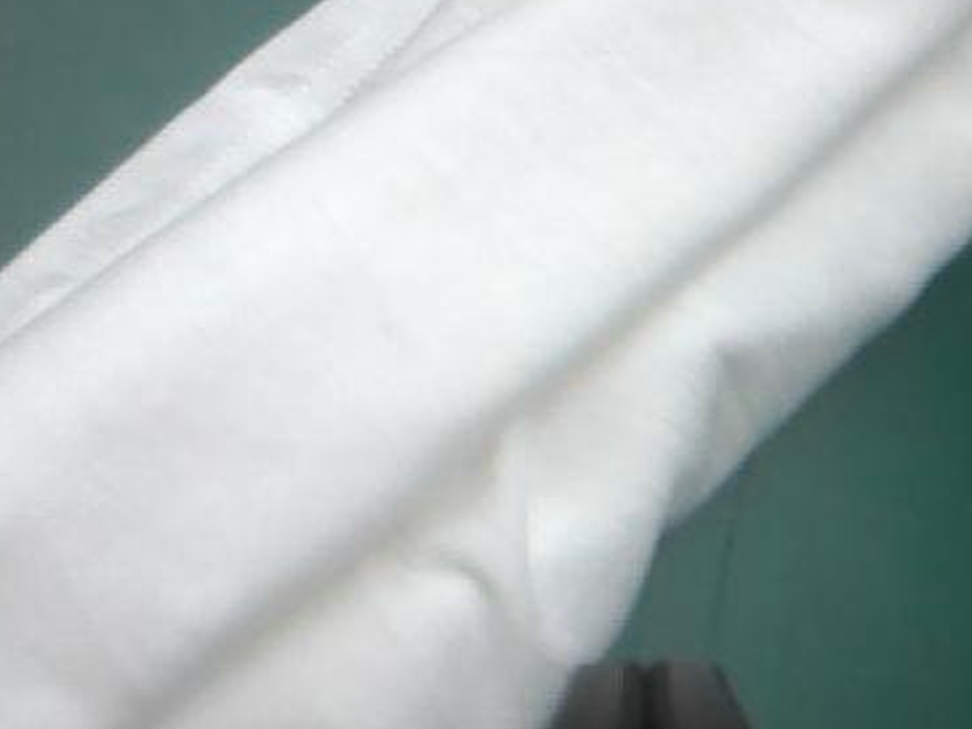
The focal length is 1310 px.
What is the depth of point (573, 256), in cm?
23.5
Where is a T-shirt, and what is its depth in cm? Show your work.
Location: (416, 371)
Edges: (179, 115), (640, 583)
Size in the image = √((640 - 179)² + (583 - 115)²) = 657 px
Actual size ≈ 11.7 cm
Distance from the camera = focal length × actual size / size in the image = 1310 × 11.7 / 657 = 23.3 cm
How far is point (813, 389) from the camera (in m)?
0.255
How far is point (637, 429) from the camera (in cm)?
23.7
